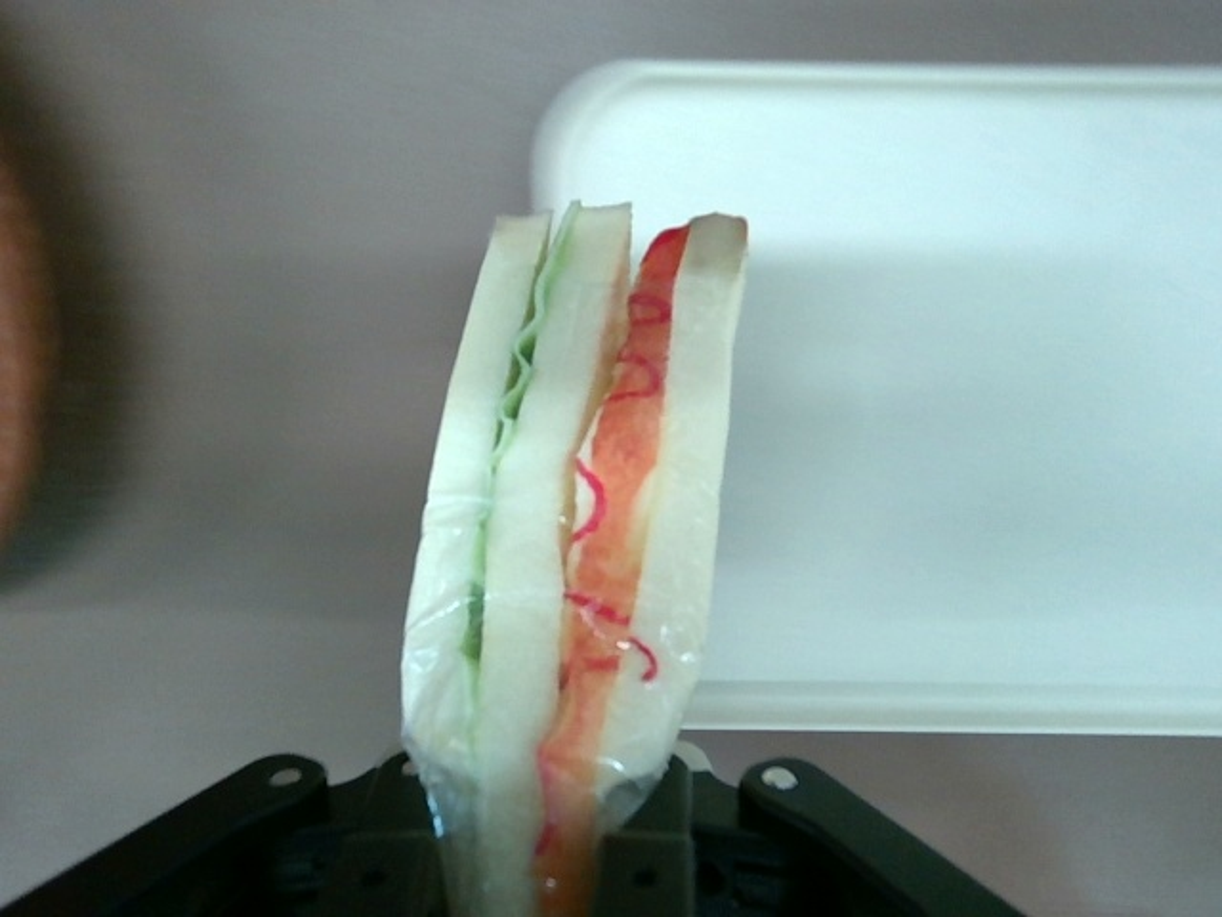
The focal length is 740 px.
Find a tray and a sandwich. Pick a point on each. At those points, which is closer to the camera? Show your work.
Tray: at (974, 497), depth ≈ 29.9 cm
Sandwich: at (562, 583), depth ≈ 10.8 cm
Compare the depths: 10.8 < 29.9
Answer: sandwich
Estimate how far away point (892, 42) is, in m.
0.236
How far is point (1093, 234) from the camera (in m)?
0.258
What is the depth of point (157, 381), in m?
0.282
